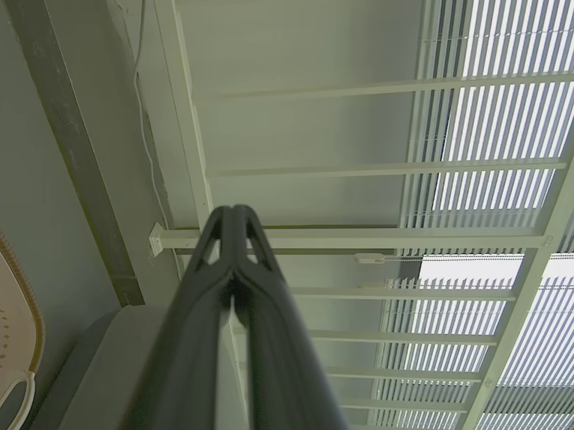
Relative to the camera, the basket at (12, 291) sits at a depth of 419 mm.
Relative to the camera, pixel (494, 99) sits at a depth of 897 mm.
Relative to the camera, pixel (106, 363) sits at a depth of 622 mm.
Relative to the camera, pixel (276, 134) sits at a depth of 1090 mm.
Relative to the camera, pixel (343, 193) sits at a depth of 1202 mm.
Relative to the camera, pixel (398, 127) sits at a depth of 1080 mm.
